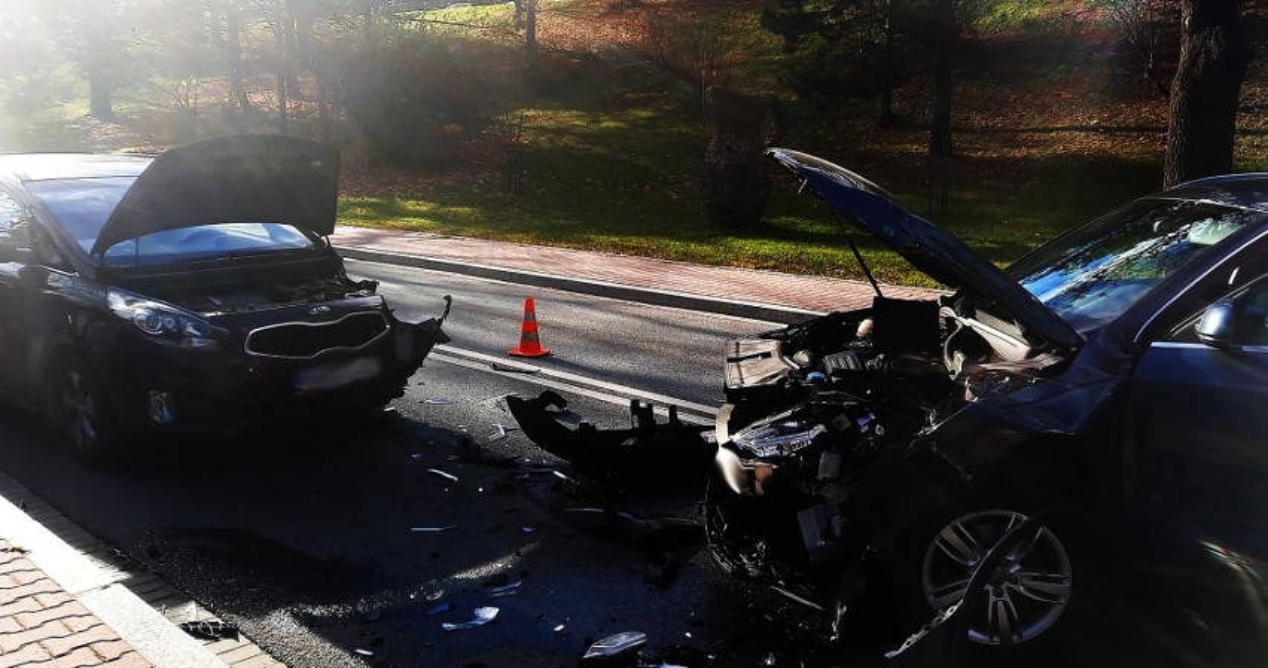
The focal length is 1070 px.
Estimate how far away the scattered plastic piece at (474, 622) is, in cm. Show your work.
Endpoints: (446, 631), (499, 608)
True size ≈ 23.4 cm
Size in the image = sqrt((499 - 446)^2 + (631 - 608)^2) = 58 px
Depth = focal length * true size / size in the image = 1070 * 23.4 / 58 = 431.7 cm
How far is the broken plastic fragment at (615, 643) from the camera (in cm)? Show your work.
Endpoints: (584, 652), (648, 640)
True size ≈ 24.5 cm
Size in the image = sqrt((648 - 584)^2 + (652 - 640)^2) = 65 px
Depth = focal length * true size / size in the image = 1070 * 24.5 / 65 = 403.3 cm
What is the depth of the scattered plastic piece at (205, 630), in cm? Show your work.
Endpoints: (182, 629), (238, 629)
True size ≈ 22.5 cm
Size in the image = 238 - 182 = 56 px
Depth = focal length * true size / size in the image = 1070 * 22.5 / 56 = 429.9 cm
